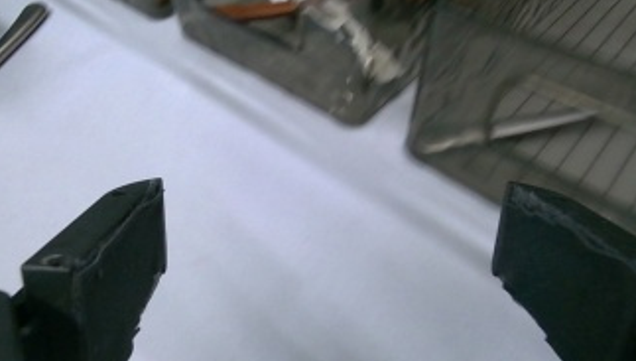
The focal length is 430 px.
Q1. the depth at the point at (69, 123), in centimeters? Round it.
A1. 23 centimeters

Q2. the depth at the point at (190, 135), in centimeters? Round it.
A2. 22 centimeters

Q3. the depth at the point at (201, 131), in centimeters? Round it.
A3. 22 centimeters

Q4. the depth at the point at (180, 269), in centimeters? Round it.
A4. 17 centimeters

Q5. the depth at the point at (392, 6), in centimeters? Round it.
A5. 18 centimeters

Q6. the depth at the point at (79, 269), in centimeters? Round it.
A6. 6 centimeters

